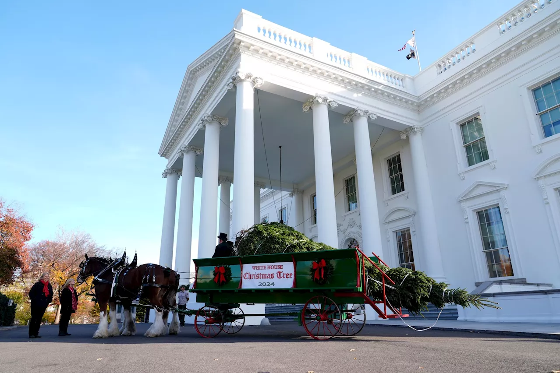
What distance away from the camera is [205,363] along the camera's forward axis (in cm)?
434

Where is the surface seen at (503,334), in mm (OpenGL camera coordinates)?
(4347, -2887, -7065)

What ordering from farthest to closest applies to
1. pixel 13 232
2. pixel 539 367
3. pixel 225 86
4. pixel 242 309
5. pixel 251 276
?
pixel 13 232, pixel 225 86, pixel 242 309, pixel 251 276, pixel 539 367

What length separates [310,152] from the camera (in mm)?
20889

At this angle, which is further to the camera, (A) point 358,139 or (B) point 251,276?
(A) point 358,139

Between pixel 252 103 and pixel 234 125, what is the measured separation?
5282mm

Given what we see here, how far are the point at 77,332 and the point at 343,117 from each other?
13.4 meters

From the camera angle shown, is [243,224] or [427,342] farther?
[243,224]

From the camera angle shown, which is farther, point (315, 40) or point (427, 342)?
point (315, 40)

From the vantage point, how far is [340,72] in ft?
49.4

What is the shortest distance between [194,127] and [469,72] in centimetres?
1238

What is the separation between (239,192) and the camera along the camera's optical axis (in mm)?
12180

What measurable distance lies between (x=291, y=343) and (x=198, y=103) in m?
13.2

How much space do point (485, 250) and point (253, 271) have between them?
10.8 metres

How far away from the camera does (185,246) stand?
661 inches

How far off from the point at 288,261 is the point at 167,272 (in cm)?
322

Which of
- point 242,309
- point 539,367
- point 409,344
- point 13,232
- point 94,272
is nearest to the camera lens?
point 539,367

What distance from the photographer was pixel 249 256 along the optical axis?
23.2ft

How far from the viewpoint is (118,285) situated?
27.1ft

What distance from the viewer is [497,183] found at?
13501mm

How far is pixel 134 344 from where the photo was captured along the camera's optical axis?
21.1 feet

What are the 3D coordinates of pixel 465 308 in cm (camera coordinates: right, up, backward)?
(559, -369, -1093)

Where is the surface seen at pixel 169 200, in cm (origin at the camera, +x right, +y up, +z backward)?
(-607, -76, -1995)
